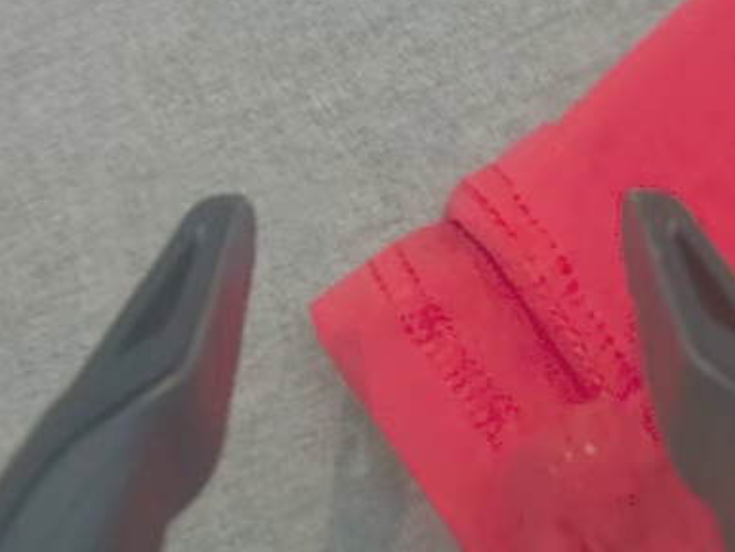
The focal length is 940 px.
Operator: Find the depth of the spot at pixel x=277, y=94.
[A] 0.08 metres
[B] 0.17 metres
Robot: B
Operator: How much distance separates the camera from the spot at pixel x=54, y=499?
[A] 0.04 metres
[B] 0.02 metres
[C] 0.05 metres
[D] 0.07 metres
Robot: D
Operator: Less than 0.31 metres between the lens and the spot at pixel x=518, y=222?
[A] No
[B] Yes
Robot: B
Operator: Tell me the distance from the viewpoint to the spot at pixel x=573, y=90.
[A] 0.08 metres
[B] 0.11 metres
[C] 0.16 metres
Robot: C
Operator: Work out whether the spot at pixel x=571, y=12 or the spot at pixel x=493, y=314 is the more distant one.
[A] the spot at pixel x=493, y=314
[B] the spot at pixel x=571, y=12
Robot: B
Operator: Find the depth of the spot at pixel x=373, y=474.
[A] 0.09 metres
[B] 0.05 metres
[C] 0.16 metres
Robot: C
